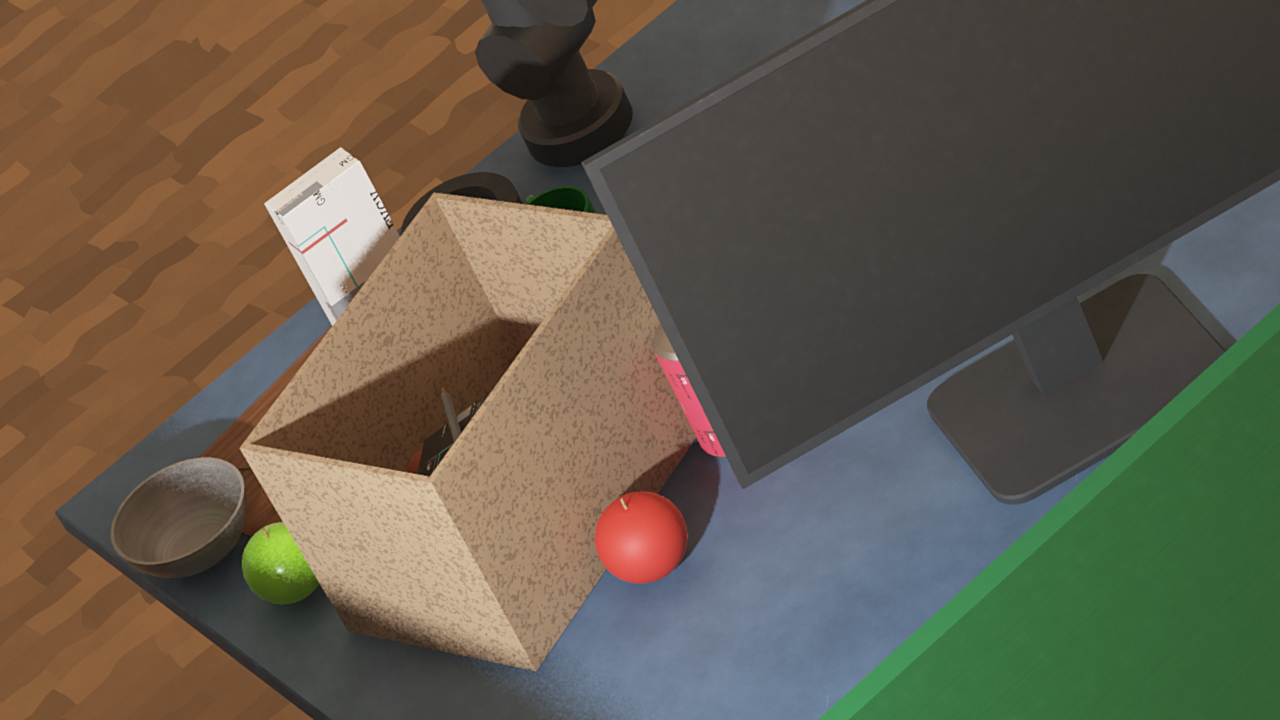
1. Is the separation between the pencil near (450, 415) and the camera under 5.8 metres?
Yes
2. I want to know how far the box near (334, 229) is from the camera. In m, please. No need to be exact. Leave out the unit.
3.8
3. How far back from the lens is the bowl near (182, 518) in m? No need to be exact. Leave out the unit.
3.7
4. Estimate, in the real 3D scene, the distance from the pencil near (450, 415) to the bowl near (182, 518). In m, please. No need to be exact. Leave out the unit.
0.4
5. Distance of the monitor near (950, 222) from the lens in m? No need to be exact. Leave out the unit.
3.3
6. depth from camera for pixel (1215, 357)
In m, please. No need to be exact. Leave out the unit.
3.4
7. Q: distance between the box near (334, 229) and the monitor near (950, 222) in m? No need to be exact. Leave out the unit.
0.7
